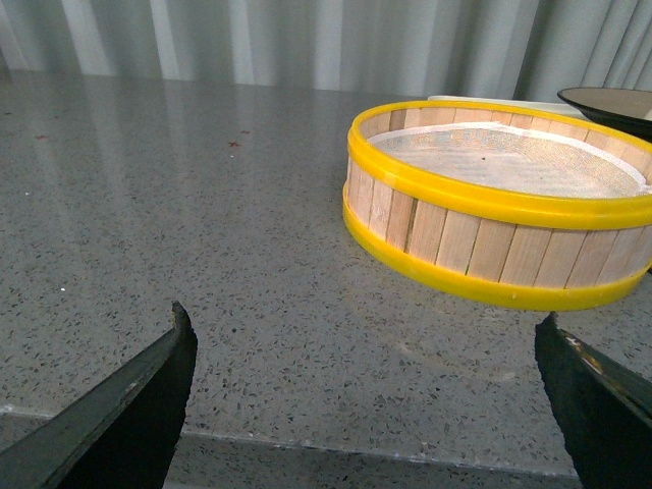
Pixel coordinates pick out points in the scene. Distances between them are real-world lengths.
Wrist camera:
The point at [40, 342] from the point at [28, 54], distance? My estimate is 804 millimeters.
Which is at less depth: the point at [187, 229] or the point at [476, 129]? The point at [187, 229] is closer.
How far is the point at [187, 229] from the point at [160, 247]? 27 millimeters
